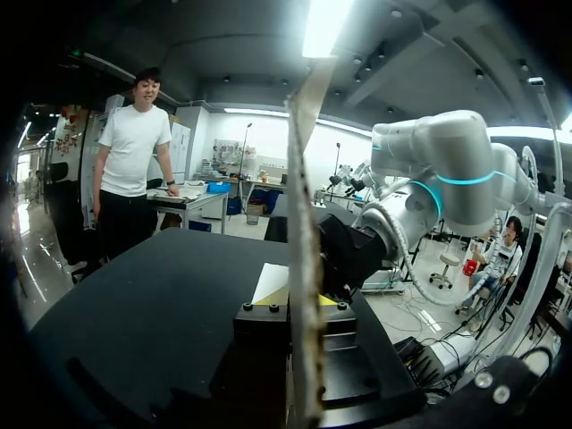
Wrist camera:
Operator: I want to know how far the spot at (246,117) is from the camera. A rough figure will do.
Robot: Approximately 421 centimetres
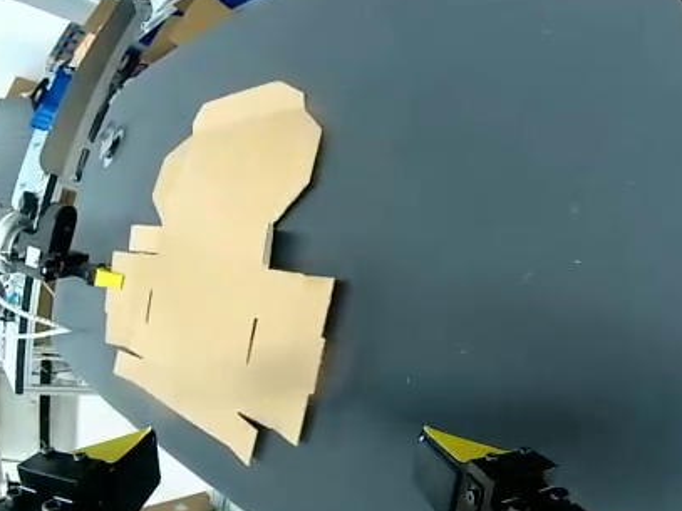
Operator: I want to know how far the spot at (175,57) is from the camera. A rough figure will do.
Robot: Approximately 60 centimetres
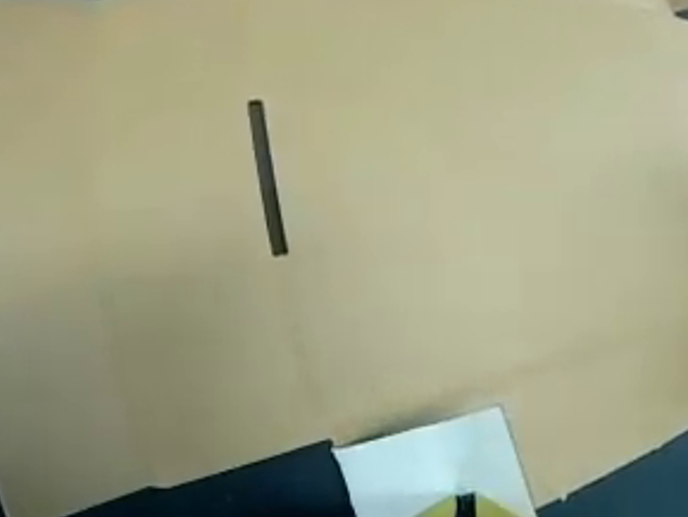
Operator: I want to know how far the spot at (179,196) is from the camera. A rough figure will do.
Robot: Approximately 12 centimetres
